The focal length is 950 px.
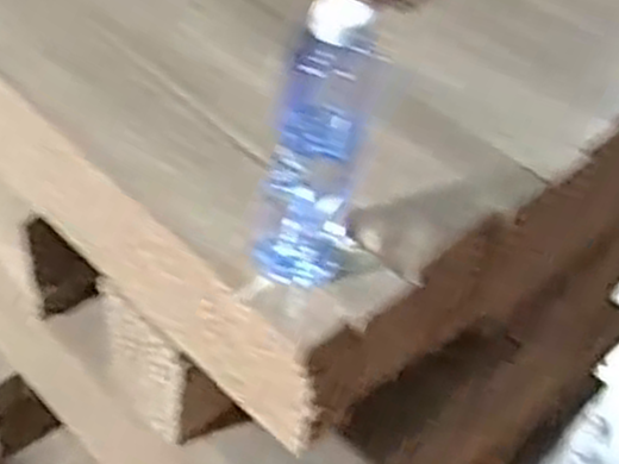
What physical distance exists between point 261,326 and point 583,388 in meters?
1.085

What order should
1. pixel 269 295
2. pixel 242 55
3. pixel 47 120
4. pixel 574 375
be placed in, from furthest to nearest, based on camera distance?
pixel 574 375, pixel 242 55, pixel 47 120, pixel 269 295

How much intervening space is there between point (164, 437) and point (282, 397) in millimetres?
243

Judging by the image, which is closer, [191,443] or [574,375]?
[191,443]

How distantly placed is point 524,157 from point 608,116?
0.102 m

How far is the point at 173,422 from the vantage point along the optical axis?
0.933 meters

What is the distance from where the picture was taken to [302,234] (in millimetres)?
735

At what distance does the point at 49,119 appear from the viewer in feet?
2.697

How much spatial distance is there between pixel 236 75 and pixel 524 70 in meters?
0.274

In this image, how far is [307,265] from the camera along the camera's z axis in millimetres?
731

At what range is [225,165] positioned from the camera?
2.670ft

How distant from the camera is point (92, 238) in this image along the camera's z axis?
0.877 meters

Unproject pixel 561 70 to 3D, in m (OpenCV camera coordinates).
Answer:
(0.237, -0.155, 0.950)

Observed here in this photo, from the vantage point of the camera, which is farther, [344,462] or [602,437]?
[602,437]

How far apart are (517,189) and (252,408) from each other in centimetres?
29.1

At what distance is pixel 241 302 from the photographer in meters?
0.719

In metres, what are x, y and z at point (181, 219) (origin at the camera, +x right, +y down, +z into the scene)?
(-0.104, -0.010, 0.767)

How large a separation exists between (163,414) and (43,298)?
184mm

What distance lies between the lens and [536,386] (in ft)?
5.228

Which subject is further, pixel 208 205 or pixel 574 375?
pixel 574 375

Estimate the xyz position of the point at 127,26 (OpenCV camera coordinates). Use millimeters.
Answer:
(-181, -205, 933)

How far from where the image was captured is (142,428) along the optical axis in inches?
39.13

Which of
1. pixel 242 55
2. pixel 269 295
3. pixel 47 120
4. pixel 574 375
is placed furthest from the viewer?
pixel 574 375
